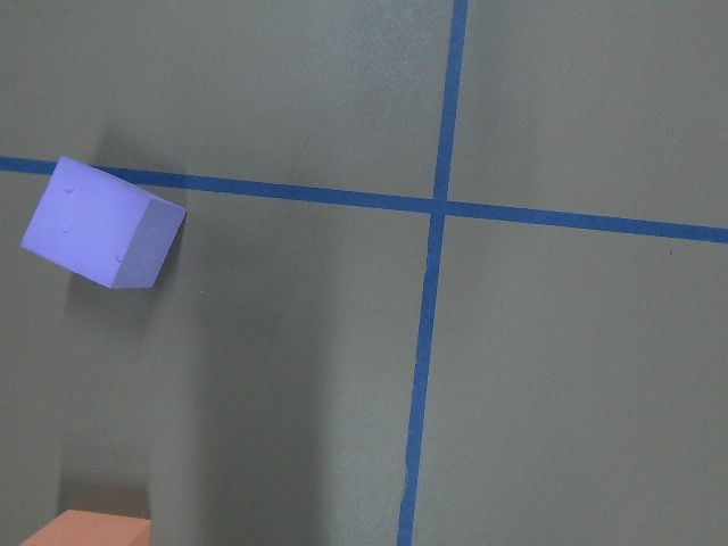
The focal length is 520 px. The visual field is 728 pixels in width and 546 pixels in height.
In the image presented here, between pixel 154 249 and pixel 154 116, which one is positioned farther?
pixel 154 116

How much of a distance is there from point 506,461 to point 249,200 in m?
0.257

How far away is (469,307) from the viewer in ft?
1.208

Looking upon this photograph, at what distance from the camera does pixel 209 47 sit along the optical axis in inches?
14.72

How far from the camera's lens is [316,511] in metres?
0.368

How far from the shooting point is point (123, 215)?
0.313m

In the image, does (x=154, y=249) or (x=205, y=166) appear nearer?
(x=154, y=249)

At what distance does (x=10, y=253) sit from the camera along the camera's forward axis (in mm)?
375

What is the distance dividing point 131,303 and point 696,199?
1.326ft

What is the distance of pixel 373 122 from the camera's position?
0.371m

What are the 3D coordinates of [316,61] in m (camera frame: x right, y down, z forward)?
(-0.034, -0.148, 0.372)

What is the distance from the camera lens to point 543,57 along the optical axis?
36.9cm

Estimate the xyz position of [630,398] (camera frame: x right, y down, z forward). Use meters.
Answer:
(0.186, 0.089, 0.365)

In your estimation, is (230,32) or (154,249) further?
(230,32)

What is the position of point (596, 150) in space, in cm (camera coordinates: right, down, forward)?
(16.3, -8.4, 36.8)

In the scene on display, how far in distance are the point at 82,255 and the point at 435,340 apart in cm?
23.3

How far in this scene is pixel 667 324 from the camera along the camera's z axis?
365 mm

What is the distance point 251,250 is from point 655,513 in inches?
13.26

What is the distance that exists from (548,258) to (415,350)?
0.372ft

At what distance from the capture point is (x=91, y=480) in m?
0.371

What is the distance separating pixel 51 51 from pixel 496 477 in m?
0.438
